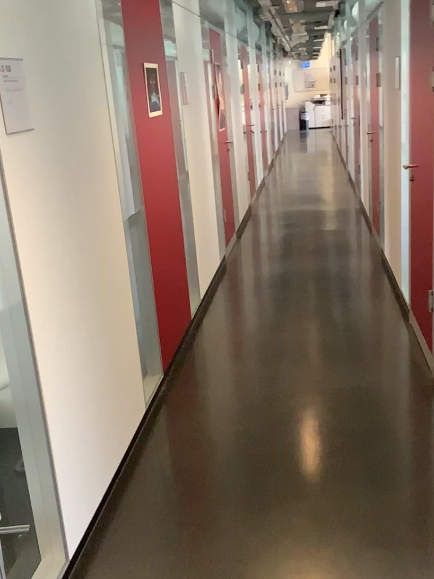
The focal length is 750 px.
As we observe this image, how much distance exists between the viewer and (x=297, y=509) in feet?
9.46

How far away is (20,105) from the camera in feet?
7.60

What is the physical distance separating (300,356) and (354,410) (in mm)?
836

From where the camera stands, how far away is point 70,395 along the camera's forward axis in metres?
2.65

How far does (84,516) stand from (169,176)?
2.49 metres

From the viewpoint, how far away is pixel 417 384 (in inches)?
155

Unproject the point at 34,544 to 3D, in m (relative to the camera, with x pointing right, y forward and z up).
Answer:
(-0.61, 2.53, -0.85)

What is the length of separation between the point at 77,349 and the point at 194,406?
131cm

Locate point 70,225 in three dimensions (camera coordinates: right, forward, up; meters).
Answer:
(-0.52, 2.75, 0.23)

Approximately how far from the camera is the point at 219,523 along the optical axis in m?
2.83

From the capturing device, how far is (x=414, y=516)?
2.76m

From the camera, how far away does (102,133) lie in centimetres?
330

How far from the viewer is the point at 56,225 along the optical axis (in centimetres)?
259

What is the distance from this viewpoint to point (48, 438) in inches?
96.2

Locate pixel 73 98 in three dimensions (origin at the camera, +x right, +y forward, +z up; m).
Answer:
(-0.53, 2.88, 0.71)
